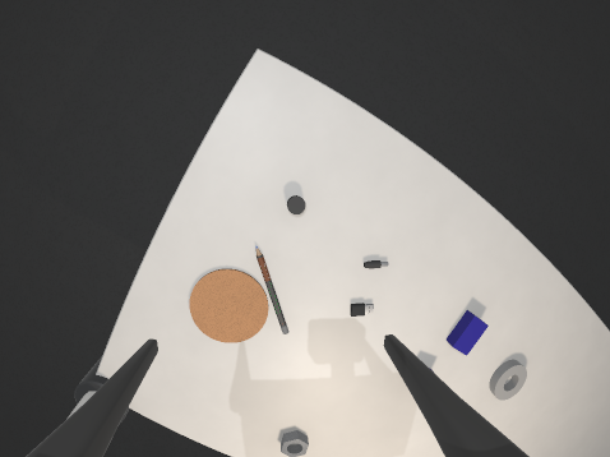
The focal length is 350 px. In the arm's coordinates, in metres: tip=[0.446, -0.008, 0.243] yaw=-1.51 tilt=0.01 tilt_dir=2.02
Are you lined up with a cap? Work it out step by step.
Cap: pixel (296, 204)
Where the gripper would land: (271, 230)
Error right in the image: about 0.029 m
Error up in the image: about 0.031 m
Image right, in the arm's axes = (cos(yaw), sin(yaw)) = (cos(-1.51), sin(-1.51)) = (0.061, -0.998)
Image up, in the arm's axes = (-sin(yaw), cos(yaw)) = (0.998, 0.061)
Move = error right * image right + error up * image up = 0.029 * (0.061, -0.998) + 0.031 * (0.998, 0.061) = (0.033, -0.027) m
Goal = tip + move = (0.446, -0.008) + (0.033, -0.027) = (0.479, -0.035) m
Length of the move = sqrt(0.033^2 + (-0.027)^2) = 0.043 m
Lined up (within 0.02 m)? 0.043 >= 0.02, so no
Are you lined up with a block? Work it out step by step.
Block: pixel (466, 332)
Where the gripper would land: (271, 230)
Error right in the image: about 0.268 m
Error up in the image: about -0.141 m
Image right, in the arm's axes = (cos(yaw), sin(yaw)) = (cos(-1.51), sin(-1.51)) = (0.061, -0.998)
Image up, in the arm's axes = (-sin(yaw), cos(yaw)) = (0.998, 0.061)
Move = error right * image right + error up * image up = 0.268 * (0.061, -0.998) + (-0.141) * (0.998, 0.061) = (-0.124, -0.276) m
Goal = tip + move = (0.446, -0.008) + (-0.124, -0.276) = (0.322, -0.284) m
Length of the move = sqrt((-0.124)^2 + (-0.276)^2) = 0.303 m
Lined up (within 0.02 m)? 0.303 >= 0.02, so no
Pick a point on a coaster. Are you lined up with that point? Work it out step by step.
Coaster: pixel (229, 305)
Where the gripper would land: (271, 230)
Error right in the image: about -0.055 m
Error up in the image: about -0.094 m
Image right, in the arm's axes = (cos(yaw), sin(yaw)) = (cos(-1.51), sin(-1.51)) = (0.061, -0.998)
Image up, in the arm's axes = (-sin(yaw), cos(yaw)) = (0.998, 0.061)
Move = error right * image right + error up * image up = -0.055 * (0.061, -0.998) + (-0.094) * (0.998, 0.061) = (-0.097, 0.049) m
Goal = tip + move = (0.446, -0.008) + (-0.097, 0.049) = (0.349, 0.041) m
Length of the move = sqrt((-0.097)^2 + 0.049^2) = 0.109 m
Lined up (within 0.02 m)? 0.109 >= 0.02, so no
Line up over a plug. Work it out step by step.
Plug: pixel (375, 264)
Where the gripper would land: (271, 230)
Error right in the image: about 0.127 m
Error up in the image: about -0.043 m
Image right, in the arm's axes = (cos(yaw), sin(yaw)) = (cos(-1.51), sin(-1.51)) = (0.061, -0.998)
Image up, in the arm's axes = (-sin(yaw), cos(yaw)) = (0.998, 0.061)
Move = error right * image right + error up * image up = 0.127 * (0.061, -0.998) + (-0.043) * (0.998, 0.061) = (-0.035, -0.129) m
Goal = tip + move = (0.446, -0.008) + (-0.035, -0.129) = (0.411, -0.137) m
Length of the move = sqrt((-0.035)^2 + (-0.129)^2) = 0.134 m
Lined up before moving (within 0.02 m)? 0.134 >= 0.02, so no
